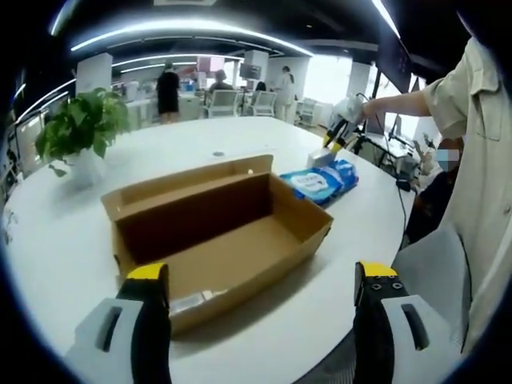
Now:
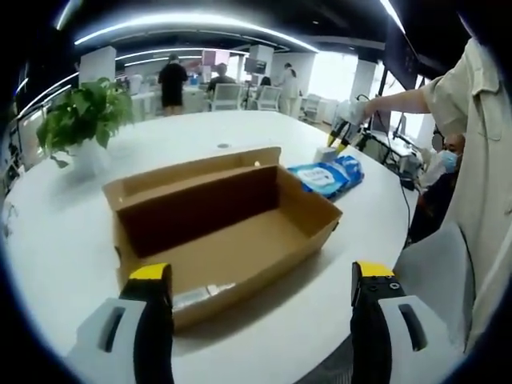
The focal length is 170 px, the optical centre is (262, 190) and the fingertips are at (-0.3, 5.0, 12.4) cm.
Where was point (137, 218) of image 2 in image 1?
[135, 228]
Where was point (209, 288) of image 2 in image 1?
[204, 293]
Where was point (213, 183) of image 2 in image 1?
[208, 192]
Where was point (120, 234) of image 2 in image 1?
[118, 242]
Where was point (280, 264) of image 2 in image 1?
[275, 268]
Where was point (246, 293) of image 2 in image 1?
[241, 297]
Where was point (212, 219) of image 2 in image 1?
[207, 227]
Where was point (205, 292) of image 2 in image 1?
[200, 298]
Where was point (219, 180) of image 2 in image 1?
[214, 189]
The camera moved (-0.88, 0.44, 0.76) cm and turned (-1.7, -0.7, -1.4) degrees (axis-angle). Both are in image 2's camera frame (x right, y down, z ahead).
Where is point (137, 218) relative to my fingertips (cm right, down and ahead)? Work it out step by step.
Match in image 1: (135, 228)
Lens distortion: too large to triangulate
Estimated depth ≈ 18.9 cm
Right of the camera ≈ -17.7 cm
Down from the camera ≈ 4.0 cm
From the fingertips = (right, down, depth) - fingertips = (-17.7, 4.0, 18.9) - (-0.3, 5.0, 12.4) = (-17.4, -1.0, 6.5) cm
Is that point where the fingertips would close? no
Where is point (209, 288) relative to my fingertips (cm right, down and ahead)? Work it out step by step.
Match in image 1: (204, 293)
Lens distortion: too large to triangulate
Estimated depth ≈ 17.3 cm
Right of the camera ≈ -6.5 cm
Down from the camera ≈ 11.8 cm
From the fingertips = (right, down, depth) - fingertips = (-6.5, 11.8, 17.3) - (-0.3, 5.0, 12.4) = (-6.2, 6.8, 4.9) cm
Is that point where the fingertips would close? no
